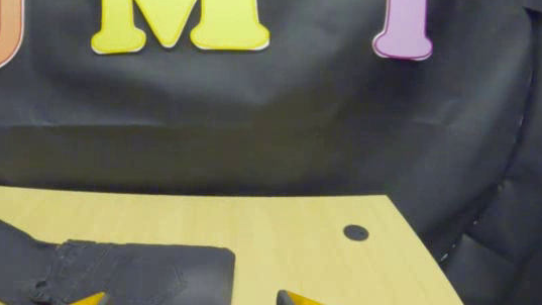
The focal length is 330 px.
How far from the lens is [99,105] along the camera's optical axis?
582 mm

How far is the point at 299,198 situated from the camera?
2.450ft

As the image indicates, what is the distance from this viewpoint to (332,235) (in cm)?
61.7

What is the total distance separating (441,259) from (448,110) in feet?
1.941

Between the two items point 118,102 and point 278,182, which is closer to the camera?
point 118,102

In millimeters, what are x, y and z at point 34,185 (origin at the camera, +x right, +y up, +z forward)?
(-569, -87, 632)

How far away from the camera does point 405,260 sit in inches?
21.74

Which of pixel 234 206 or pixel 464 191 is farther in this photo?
pixel 464 191

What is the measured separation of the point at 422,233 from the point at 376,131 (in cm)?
40.6

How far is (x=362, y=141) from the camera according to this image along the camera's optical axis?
2.394 ft

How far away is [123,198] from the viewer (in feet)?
2.195

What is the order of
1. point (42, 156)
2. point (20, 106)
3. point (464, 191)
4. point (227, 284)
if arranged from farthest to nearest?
point (464, 191), point (42, 156), point (20, 106), point (227, 284)

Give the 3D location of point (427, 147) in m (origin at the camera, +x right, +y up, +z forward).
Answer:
(0.411, 0.018, 0.772)

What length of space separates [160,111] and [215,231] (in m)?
0.289

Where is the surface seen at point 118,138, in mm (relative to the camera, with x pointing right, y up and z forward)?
(-314, 35, 619)

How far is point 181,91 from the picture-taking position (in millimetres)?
594

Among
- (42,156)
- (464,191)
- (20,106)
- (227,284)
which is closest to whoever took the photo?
(227,284)

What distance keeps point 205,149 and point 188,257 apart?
276mm

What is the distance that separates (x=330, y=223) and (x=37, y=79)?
0.707m

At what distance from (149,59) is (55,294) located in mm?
497

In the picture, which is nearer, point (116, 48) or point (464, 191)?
point (116, 48)

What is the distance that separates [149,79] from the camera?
57.4 centimetres

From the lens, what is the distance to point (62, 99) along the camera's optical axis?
1.841 feet
